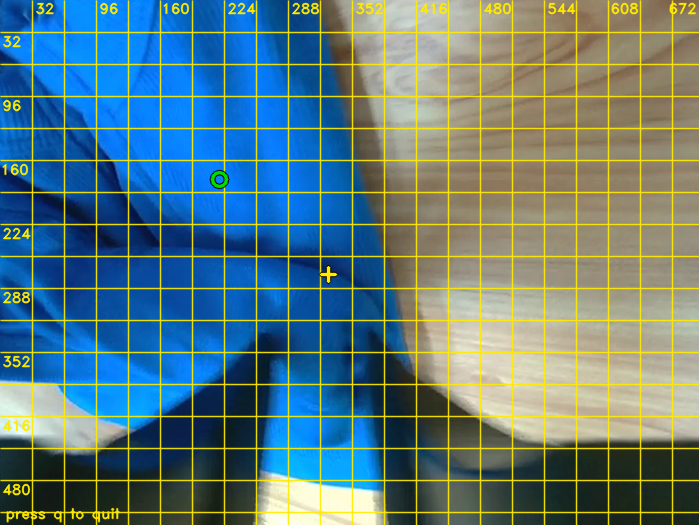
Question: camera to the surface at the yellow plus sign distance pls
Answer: 13.9 cm

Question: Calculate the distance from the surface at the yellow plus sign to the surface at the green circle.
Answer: 3.7 cm

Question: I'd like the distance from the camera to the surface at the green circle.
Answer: 13.4 cm

